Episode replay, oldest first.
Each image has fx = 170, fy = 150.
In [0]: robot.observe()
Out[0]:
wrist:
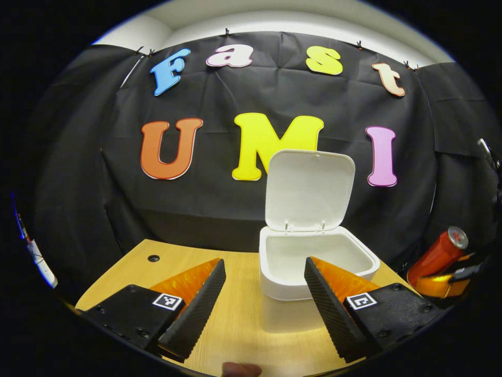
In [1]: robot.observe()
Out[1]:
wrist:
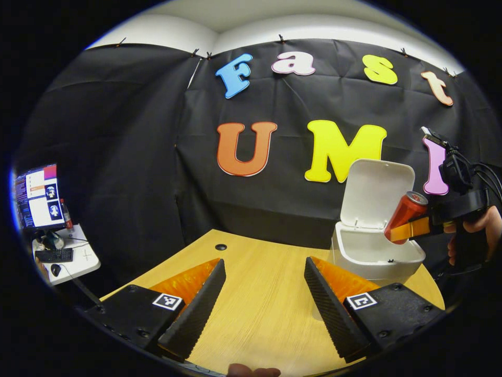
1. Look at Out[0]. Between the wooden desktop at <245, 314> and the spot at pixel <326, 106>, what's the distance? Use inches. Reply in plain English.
32.0 inches or so.
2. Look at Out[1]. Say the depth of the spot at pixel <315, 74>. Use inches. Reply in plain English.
It's about 20.5 inches away.
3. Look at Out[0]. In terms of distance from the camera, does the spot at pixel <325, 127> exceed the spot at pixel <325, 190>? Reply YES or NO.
YES
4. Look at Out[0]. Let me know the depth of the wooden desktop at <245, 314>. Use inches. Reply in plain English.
About 11.9 inches from the camera.
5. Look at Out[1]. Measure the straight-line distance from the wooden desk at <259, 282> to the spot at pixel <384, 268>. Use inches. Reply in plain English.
They're about 14.4 inches apart.
